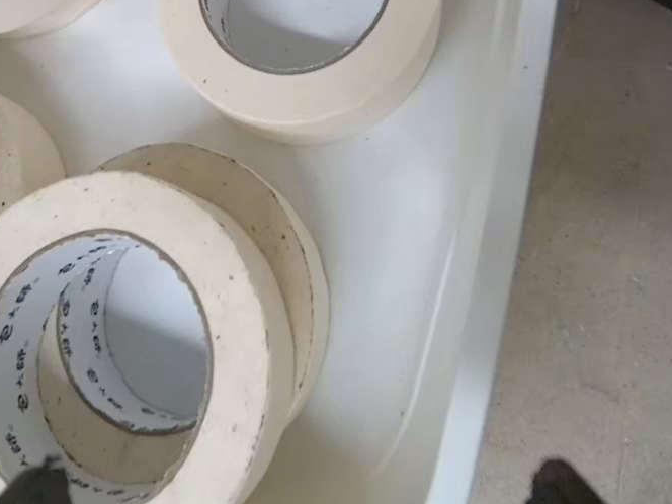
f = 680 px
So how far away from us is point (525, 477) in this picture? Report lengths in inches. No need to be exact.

Its depth is about 11 inches.

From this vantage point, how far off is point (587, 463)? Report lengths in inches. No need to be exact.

Approximately 11 inches.

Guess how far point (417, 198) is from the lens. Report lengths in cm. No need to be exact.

The depth is 28 centimetres.

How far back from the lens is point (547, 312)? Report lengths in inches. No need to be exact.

Somewhere near 11 inches.

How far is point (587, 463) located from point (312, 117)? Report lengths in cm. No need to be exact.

15 centimetres or so.

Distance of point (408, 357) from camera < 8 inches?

No

